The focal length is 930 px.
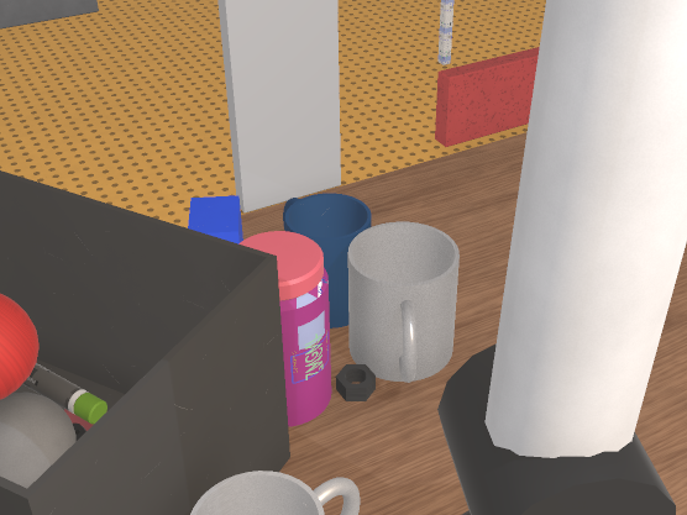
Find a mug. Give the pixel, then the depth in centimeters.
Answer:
(402,301), 65.9 centimeters

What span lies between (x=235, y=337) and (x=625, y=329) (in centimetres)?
23.5

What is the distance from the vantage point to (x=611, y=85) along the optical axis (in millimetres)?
313

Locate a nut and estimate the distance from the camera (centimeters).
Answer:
(356, 389), 68.0 centimeters

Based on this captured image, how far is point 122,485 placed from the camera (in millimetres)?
466

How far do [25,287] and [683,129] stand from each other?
1.660ft

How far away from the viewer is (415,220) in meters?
0.884

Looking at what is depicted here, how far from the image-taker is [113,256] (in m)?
0.614

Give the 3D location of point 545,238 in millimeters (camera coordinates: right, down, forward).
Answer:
(79, -7, 360)

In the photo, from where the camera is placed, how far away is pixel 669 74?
306 mm

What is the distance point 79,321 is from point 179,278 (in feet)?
0.394

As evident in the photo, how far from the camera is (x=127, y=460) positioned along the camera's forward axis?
46.4 cm

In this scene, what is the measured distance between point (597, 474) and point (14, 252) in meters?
0.442

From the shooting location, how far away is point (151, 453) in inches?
18.97

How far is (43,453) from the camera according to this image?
0.559 meters

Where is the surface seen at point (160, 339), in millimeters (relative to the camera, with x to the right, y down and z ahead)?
(-124, 55, 637)

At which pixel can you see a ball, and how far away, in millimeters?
(17, 437), 553 millimeters
